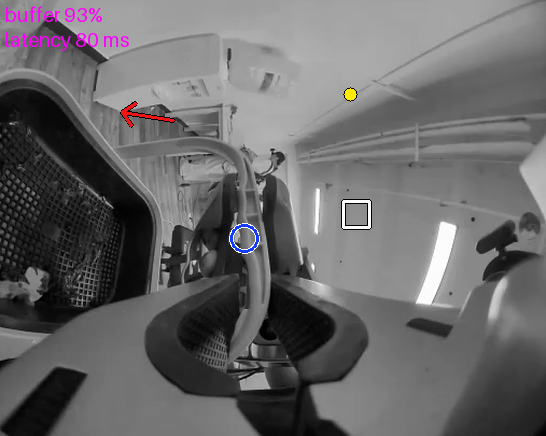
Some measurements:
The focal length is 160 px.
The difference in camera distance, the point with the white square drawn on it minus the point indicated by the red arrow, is 2.96 metres.
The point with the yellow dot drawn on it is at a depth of 1.38 metres.
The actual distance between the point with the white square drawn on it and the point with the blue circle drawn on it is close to 4.12 metres.
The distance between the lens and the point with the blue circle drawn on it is 0.11 metres.
